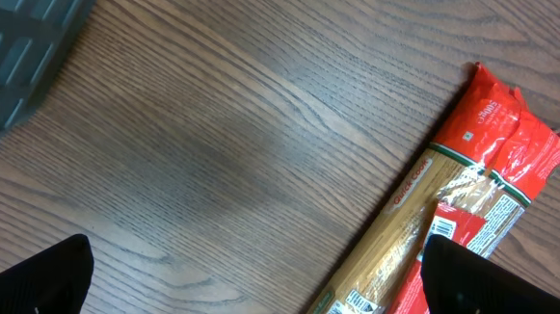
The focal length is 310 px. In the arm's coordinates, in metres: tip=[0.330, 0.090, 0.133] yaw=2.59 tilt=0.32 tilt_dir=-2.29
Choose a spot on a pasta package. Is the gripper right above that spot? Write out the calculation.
Pasta package: at (488, 161)
Spot straight below the gripper: (241, 160)
Offset right in the image ≈ 0.165 m
Offset up in the image ≈ 0.006 m
Image right, in the arm's axes = (cos(yaw), sin(yaw)) = (cos(2.59), sin(2.59)) = (-0.852, 0.524)
Image up, in the arm's axes = (-sin(yaw), cos(yaw)) = (-0.524, -0.852)
Move = offset right × image right + offset up × image up = 0.165 × (-0.852, 0.524) + 0.006 × (-0.524, -0.852) = (-0.144, 0.081) m
Target = tip + move = (0.330, 0.090) + (-0.144, 0.081) = (0.186, 0.171) m
Distance to move = √((-0.144)² + 0.081²) = 0.165 m
Lined up (within 0.02 m)? 0.165 ≥ 0.02, so no
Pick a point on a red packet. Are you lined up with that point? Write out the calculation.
Red packet: at (456, 223)
Spot straight below the gripper: (241, 160)
Offset right in the image ≈ 0.142 m
Offset up in the image ≈ -0.035 m
Image right, in the arm's axes = (cos(yaw), sin(yaw)) = (cos(2.59), sin(2.59)) = (-0.852, 0.524)
Image up, in the arm's axes = (-sin(yaw), cos(yaw)) = (-0.524, -0.852)
Move = offset right × image right + offset up × image up = 0.142 × (-0.852, 0.524) + (-0.035) × (-0.524, -0.852) = (-0.103, 0.104) m
Target = tip + move = (0.330, 0.090) + (-0.103, 0.104) = (0.227, 0.194) m
Distance to move = √((-0.103)² + 0.104²) = 0.146 m
Lined up (within 0.02 m)? 0.146 ≥ 0.02, so no
